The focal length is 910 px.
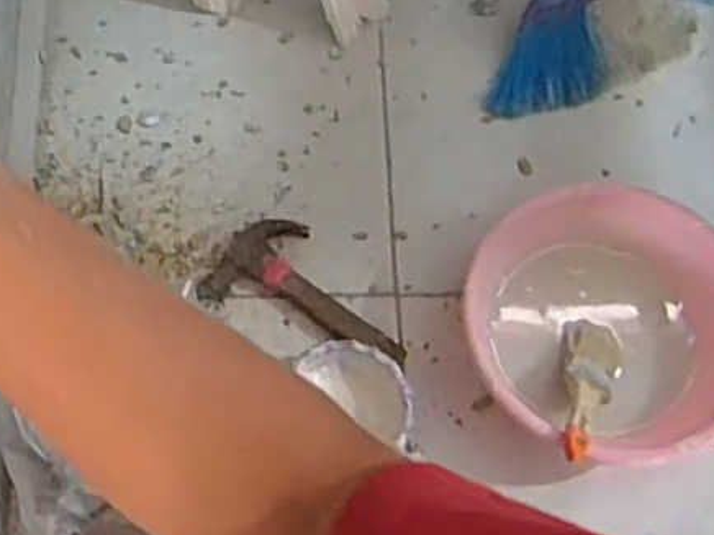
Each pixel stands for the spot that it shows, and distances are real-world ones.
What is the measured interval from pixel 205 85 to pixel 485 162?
0.334 meters

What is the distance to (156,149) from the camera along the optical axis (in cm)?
103.3

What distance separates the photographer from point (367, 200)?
103.6cm

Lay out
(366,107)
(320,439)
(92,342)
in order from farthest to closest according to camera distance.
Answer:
(366,107) > (320,439) > (92,342)

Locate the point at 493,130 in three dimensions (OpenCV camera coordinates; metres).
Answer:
(0.152, -0.156, 1.077)

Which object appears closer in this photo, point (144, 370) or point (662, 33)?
point (144, 370)

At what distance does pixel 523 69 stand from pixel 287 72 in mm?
267

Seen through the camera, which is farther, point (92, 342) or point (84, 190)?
point (84, 190)

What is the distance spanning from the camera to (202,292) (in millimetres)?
966

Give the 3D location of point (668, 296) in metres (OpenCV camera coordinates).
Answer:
(0.302, 0.030, 0.950)

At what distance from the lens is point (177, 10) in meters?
1.131

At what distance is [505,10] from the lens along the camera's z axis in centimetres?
109.5

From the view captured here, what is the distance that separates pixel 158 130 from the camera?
3.415ft

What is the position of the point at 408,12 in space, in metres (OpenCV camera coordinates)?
(0.060, -0.309, 1.137)

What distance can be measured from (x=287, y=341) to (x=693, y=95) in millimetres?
544

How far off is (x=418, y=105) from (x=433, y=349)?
11.76 inches

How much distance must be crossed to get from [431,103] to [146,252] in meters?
0.373

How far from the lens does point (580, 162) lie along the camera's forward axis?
3.491 ft

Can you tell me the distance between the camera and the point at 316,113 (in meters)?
1.060

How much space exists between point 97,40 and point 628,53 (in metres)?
0.618

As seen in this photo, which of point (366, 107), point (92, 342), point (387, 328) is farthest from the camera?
point (366, 107)

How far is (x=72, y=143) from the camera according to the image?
3.363 ft

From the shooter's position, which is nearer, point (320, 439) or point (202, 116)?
point (320, 439)
